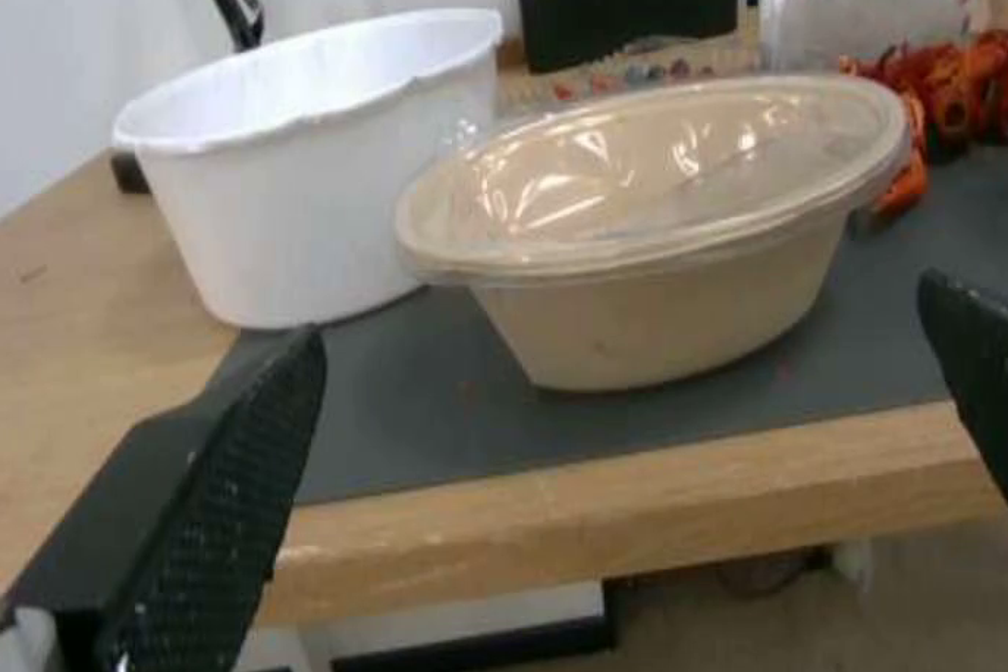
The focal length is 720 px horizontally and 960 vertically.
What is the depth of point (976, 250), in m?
0.33
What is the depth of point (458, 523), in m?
0.25
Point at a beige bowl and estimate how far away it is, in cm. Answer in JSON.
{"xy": [643, 235], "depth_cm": 22.8}
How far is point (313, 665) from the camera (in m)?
1.07
